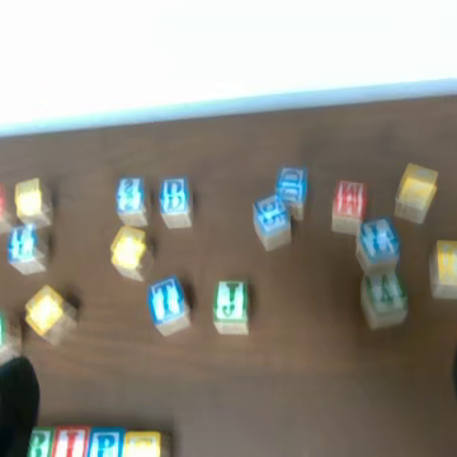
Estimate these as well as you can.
<question>With x growing to the right, is centre_x minus the yellow-lettered cube @ column 453, row 272's x less than zero?</question>
<answer>yes</answer>
<question>If this photo were flipped left-to-right, on which side would the yellow-lettered cube @ column 453, row 272 appear, left or right?</question>
<answer>left</answer>
